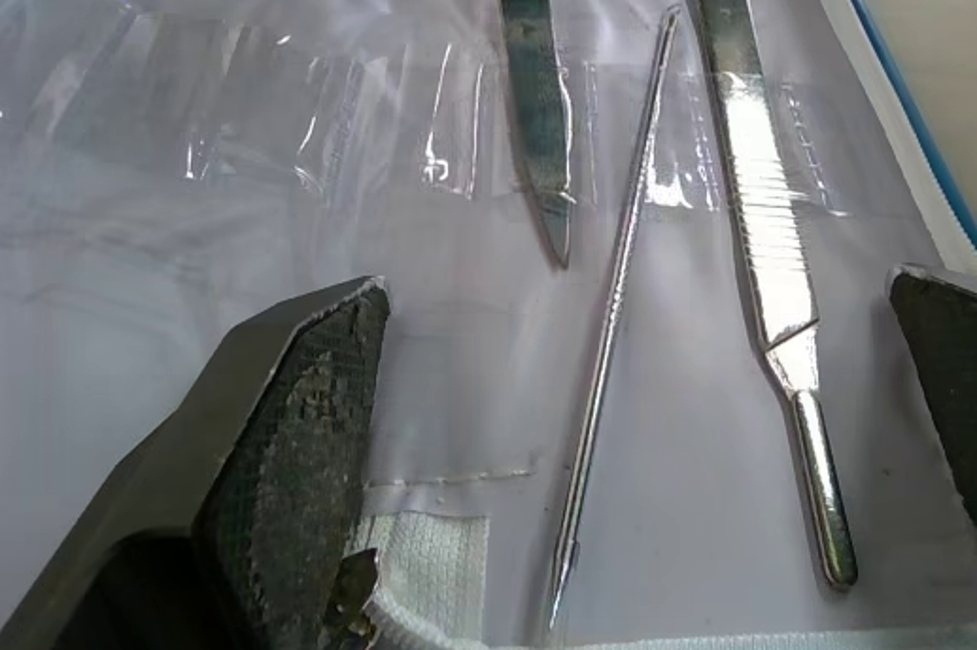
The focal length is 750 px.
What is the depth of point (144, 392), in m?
0.092
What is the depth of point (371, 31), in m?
0.146
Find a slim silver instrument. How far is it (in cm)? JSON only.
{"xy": [781, 297], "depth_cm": 10.3}
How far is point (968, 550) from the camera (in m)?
0.081
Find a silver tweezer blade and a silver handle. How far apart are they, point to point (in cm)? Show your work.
Silver tweezer blade: at (541, 123), depth: about 12.3 cm
Silver handle: at (836, 545), depth: about 8.1 cm
Offset in the image plane: about 6.2 cm
Depth offset = 12.3 - 8.1 = 4.2 cm
Distance = sqrt(offset in the image plane^2 + depth offset^2) = sqrt(6.2^2 + 4.2^2) = 7.5 cm
